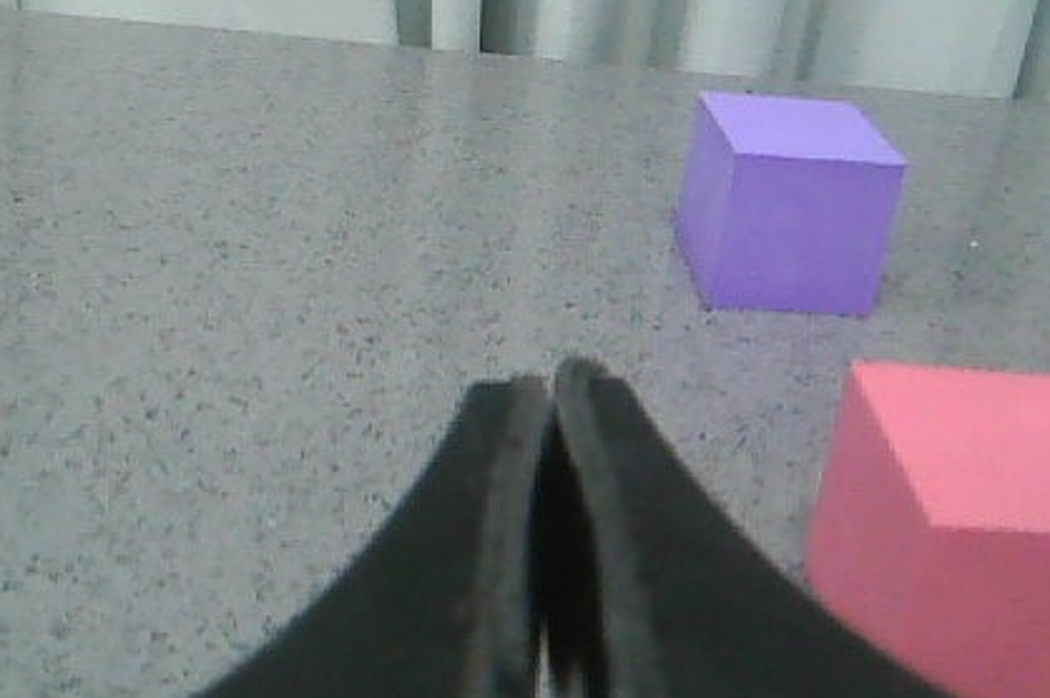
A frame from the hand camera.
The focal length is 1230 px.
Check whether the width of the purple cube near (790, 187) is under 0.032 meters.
No
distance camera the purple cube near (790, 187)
Along the camera's viewing axis, the purple cube near (790, 187) is 418 millimeters out.
